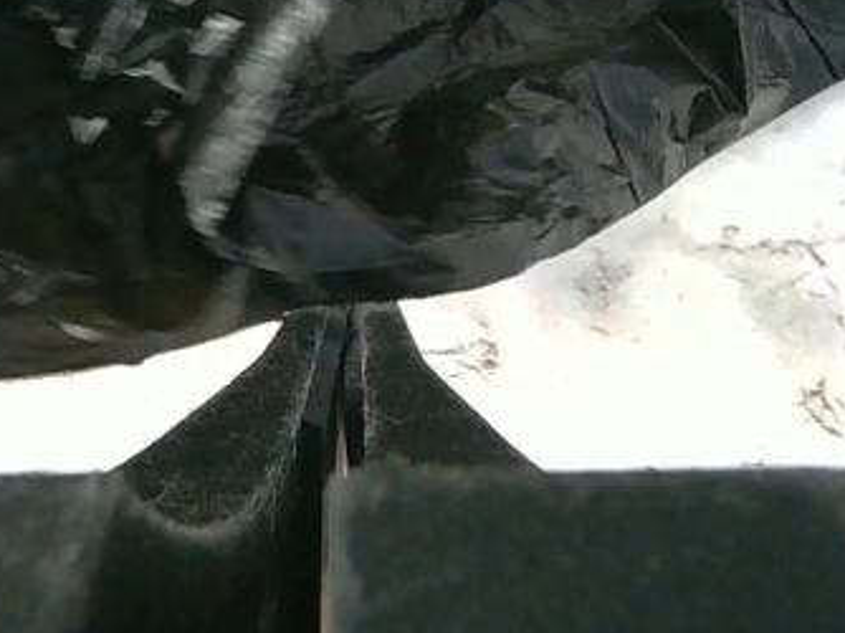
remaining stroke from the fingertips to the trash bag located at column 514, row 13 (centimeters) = 10.7
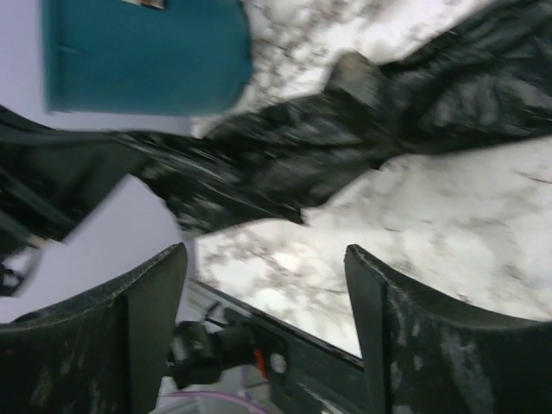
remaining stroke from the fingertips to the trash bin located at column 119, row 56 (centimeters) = 32.8
